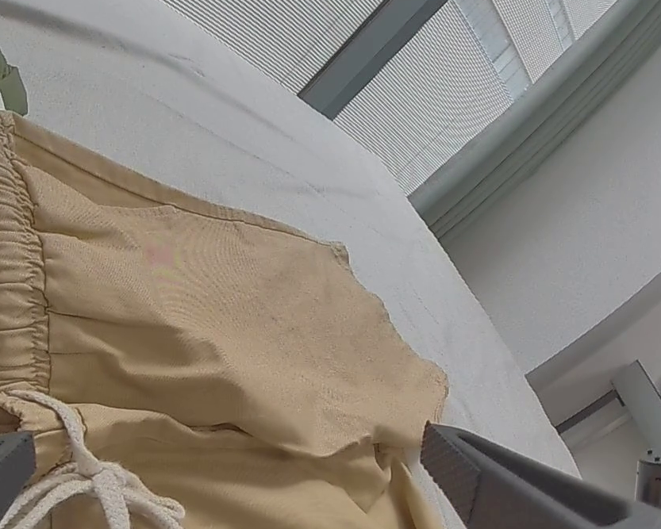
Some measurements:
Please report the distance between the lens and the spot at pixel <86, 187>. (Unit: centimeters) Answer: That's 22.7 centimetres.
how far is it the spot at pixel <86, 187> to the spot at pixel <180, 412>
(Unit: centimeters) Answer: They're about 15.7 centimetres apart.
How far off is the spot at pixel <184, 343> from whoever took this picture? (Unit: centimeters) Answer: Approximately 16.7 centimetres.
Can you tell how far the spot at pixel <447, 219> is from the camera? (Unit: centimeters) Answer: Its depth is about 199.9 centimetres.
